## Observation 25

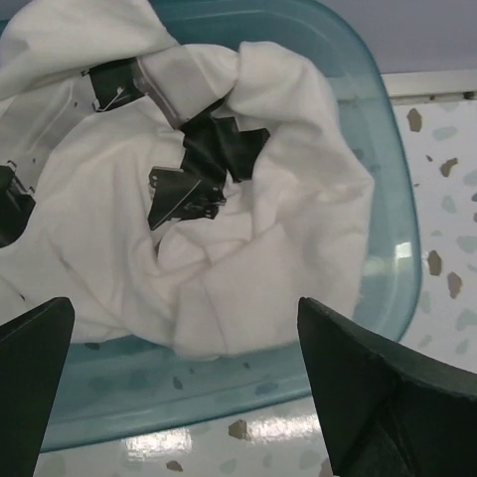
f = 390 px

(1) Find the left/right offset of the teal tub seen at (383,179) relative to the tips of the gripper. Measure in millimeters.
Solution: Right: 118 mm.
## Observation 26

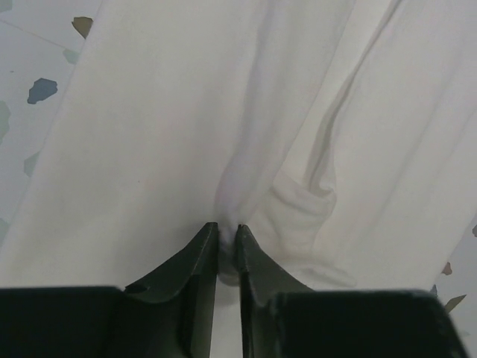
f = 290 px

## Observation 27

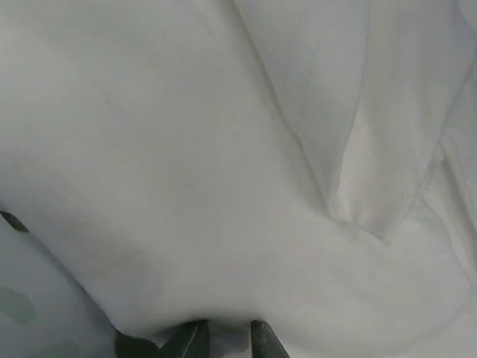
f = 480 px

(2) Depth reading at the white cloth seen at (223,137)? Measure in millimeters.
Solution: 150 mm.
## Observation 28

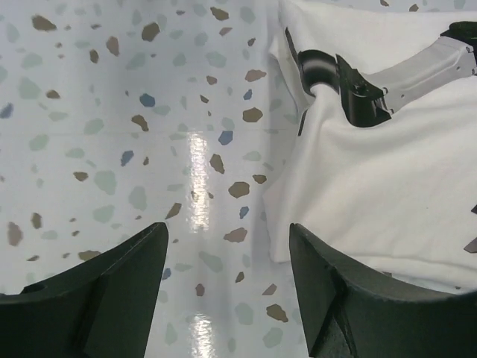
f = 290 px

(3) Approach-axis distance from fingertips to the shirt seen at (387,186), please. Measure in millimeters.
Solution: 74 mm.
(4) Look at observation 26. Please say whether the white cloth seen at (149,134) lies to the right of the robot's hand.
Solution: No.
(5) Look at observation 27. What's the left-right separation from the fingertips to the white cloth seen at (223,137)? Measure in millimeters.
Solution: Left: 1 mm.
